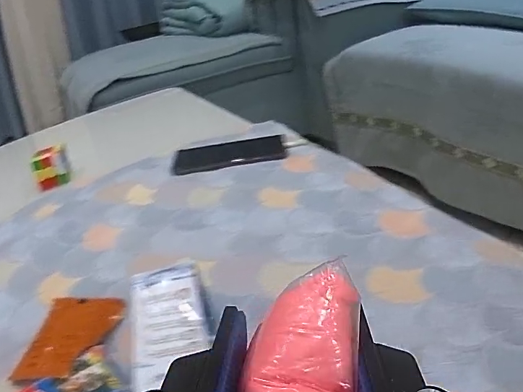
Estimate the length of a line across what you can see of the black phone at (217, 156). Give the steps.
True size ≈ 16.5 cm
Opposite edges: (173, 163), (286, 146)
Size in the image = sqrt((286 - 173)^2 + (163 - 146)^2) = 114 px
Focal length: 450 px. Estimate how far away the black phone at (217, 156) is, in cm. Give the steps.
Depth = focal length * true size / size in the image = 450 * 16.5 / 114 = 65.1 cm
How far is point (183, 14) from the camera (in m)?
1.635
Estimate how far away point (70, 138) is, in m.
0.891
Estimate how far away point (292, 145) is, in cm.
64.2
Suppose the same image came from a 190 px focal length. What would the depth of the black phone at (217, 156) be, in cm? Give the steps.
Depth = focal length * true size / size in the image = 190 * 16.5 / 114 = 27.5 cm
